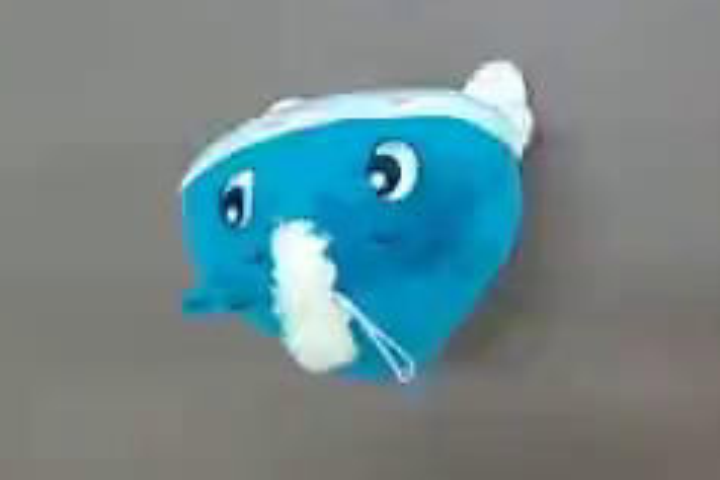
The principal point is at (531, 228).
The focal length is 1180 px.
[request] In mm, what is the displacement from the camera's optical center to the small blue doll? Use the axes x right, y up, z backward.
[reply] (-63, 0, -432)
